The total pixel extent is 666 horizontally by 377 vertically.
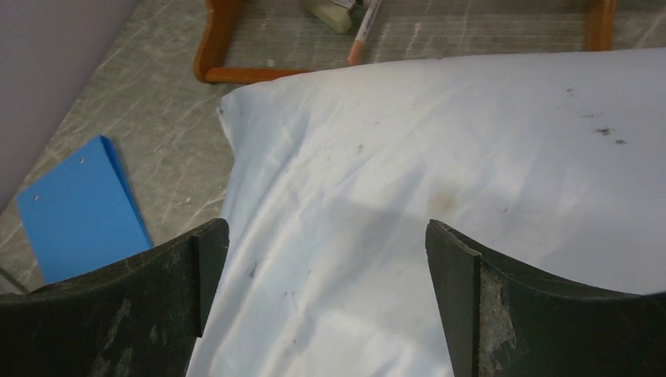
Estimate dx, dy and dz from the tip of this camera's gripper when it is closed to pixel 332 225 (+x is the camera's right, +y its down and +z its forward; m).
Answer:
(0.001, 0.006, 0.070)

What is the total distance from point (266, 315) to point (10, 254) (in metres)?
0.523

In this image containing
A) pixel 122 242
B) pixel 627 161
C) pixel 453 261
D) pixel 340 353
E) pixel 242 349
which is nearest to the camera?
pixel 453 261

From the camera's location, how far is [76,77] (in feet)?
1.884

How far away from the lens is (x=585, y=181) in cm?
17.6

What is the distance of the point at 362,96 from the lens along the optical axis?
0.797 ft

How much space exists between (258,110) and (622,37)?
0.403 m

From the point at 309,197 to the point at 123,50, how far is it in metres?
0.549

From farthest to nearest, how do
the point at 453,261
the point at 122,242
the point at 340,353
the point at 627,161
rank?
the point at 122,242, the point at 340,353, the point at 627,161, the point at 453,261

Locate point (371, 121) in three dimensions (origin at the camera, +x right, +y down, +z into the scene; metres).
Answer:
(0.022, -0.044, 0.231)

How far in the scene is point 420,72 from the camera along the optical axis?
23.9 centimetres

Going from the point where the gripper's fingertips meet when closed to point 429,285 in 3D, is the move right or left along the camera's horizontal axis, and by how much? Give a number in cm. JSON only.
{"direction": "right", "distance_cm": 5.7}

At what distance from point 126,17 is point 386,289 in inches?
26.88

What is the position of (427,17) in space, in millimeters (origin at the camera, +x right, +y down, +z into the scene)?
(116, -221, 443)

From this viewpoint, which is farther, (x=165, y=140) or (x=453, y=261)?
(x=165, y=140)

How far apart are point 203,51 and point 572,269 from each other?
0.487 m

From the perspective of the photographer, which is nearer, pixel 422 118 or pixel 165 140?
pixel 422 118

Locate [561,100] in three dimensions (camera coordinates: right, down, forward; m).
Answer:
(0.129, -0.050, 0.196)

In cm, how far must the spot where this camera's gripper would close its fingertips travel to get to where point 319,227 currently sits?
7.4

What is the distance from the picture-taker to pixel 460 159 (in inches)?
7.96

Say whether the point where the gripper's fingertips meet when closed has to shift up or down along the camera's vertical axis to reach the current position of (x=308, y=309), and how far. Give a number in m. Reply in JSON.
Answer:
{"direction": "down", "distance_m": 0.059}

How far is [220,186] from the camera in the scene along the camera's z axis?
0.446 m

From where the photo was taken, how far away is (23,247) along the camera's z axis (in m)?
0.504

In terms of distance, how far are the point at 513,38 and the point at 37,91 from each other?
0.700 m

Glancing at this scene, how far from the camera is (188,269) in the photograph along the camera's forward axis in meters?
0.111

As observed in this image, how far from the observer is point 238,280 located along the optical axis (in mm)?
250
